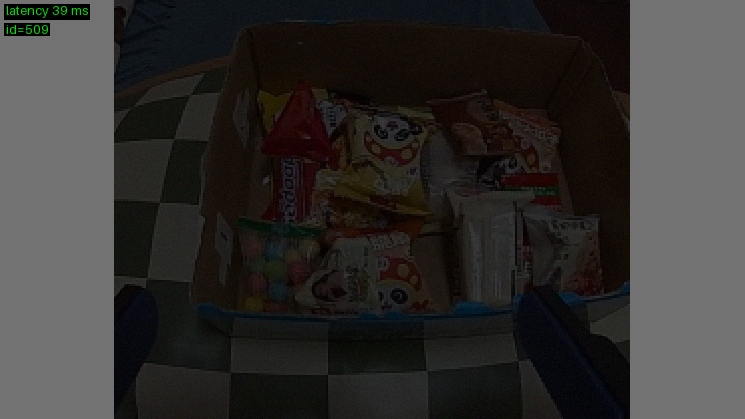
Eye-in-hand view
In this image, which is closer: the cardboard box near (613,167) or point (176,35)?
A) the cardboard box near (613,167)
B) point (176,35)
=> A
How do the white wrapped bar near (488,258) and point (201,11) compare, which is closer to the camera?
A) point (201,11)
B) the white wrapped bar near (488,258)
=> B
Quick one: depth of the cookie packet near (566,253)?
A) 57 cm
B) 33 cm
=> B
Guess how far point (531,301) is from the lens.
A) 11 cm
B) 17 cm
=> A
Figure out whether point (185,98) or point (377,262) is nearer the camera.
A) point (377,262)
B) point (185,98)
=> A
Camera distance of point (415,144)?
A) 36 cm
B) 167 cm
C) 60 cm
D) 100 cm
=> A
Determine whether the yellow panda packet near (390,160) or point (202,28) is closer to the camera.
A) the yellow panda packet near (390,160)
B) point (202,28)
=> A
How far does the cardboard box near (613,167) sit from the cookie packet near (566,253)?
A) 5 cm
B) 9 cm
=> B
